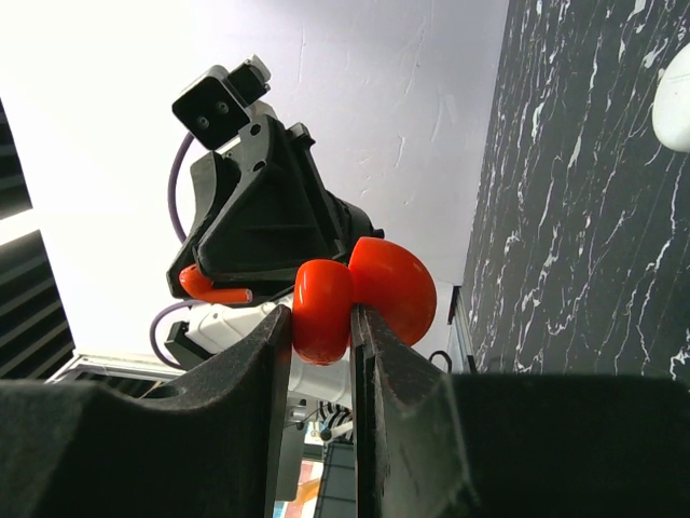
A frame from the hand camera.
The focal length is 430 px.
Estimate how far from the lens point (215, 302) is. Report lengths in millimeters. 190
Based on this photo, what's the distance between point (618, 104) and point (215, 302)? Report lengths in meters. 0.286
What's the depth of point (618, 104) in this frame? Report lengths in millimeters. 281
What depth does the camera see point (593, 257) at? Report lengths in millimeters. 297
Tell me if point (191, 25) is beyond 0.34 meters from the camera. yep
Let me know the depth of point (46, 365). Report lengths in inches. 94.6
